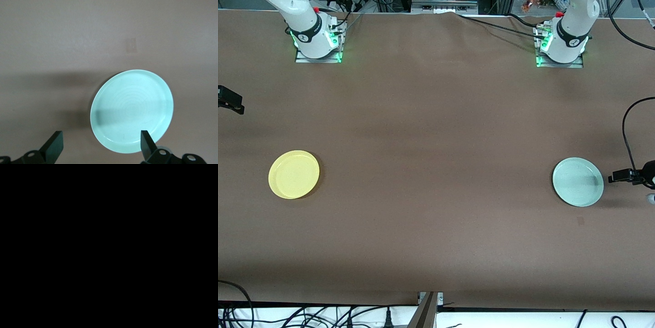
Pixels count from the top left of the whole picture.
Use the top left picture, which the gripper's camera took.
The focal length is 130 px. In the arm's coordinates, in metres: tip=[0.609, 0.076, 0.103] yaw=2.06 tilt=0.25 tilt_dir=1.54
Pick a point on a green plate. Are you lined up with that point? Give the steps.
Green plate: at (132, 111)
Where the gripper would land: (93, 105)
Offset right in the picture ~ 0.083 m
Offset up in the picture ~ -0.025 m
Picture right, in the arm's axes = (cos(yaw), sin(yaw)) = (cos(2.06), sin(2.06)) = (-0.470, 0.883)
Picture up, in the arm's axes = (-sin(yaw), cos(yaw)) = (-0.883, -0.470)
Move = offset right * picture right + offset up * picture up = 0.083 * (-0.470, 0.883) + (-0.025) * (-0.883, -0.470) = (-0.017, 0.085) m
New position = tip + move = (0.609, 0.076) + (-0.017, 0.085) = (0.592, 0.161) m
Distance to move = sqrt((-0.017)**2 + 0.085**2) = 0.087 m
Lined up (within 0.02 m)? 0.087 >= 0.02, so no
